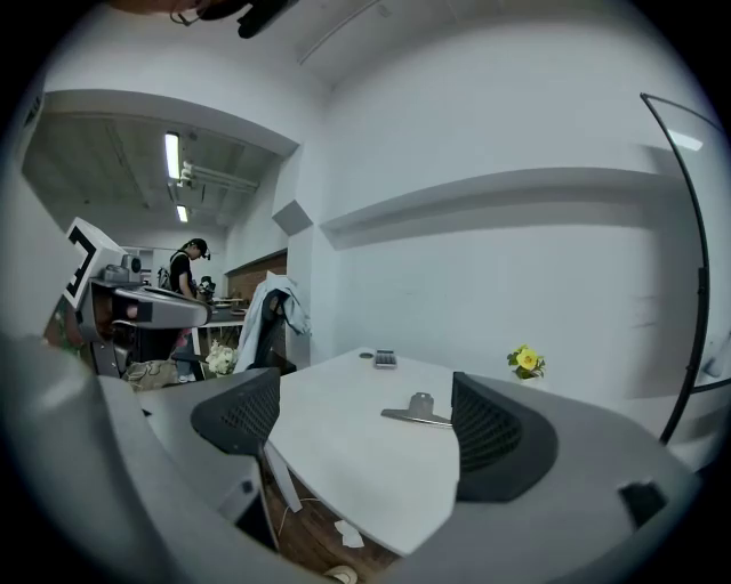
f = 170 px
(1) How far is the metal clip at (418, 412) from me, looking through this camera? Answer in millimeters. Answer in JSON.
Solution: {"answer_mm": 340}
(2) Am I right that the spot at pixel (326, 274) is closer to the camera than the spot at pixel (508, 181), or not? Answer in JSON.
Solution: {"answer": false}
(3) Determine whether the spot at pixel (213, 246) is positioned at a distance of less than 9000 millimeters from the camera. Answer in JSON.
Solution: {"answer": true}
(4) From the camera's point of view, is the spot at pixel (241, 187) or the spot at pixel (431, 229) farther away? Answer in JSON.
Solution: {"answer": "spot at pixel (241, 187)"}
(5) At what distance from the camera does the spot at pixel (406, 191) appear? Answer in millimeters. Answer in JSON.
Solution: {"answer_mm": 692}
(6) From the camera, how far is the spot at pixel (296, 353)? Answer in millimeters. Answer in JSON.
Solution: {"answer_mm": 1191}
